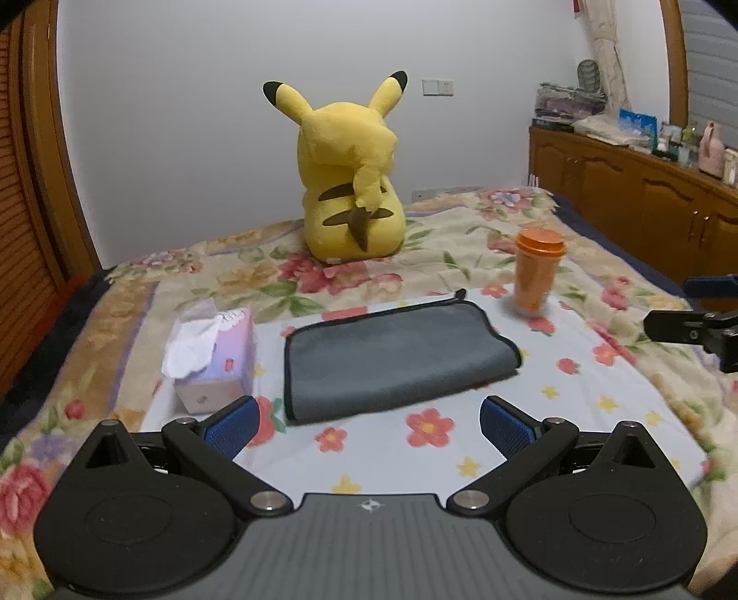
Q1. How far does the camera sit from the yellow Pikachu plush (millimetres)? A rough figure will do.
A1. 691 mm.

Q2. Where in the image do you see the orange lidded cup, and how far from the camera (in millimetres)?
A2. (535, 276), 483 mm

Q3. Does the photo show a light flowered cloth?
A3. Yep.

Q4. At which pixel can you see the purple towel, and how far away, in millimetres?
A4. Not in the image.

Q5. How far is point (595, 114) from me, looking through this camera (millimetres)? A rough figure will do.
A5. 1334 mm.

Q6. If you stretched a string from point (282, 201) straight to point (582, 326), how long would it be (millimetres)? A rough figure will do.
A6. 1515 mm.

